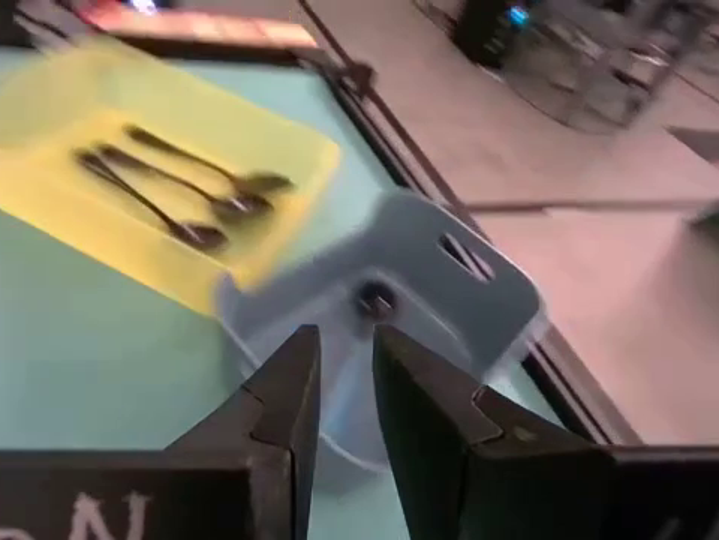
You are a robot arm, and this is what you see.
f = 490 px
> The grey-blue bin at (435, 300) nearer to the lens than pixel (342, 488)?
No
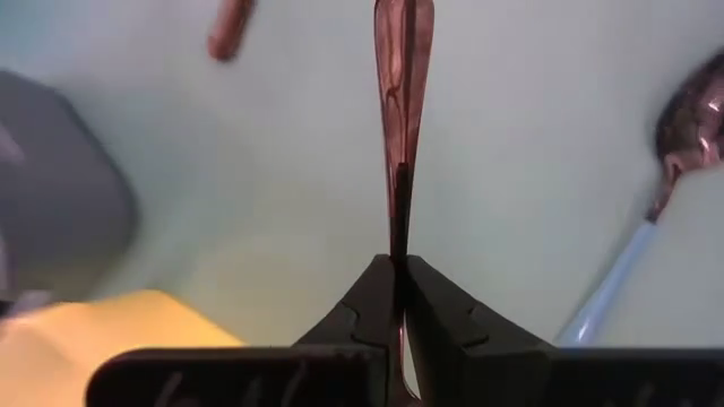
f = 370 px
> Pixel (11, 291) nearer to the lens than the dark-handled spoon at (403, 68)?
No
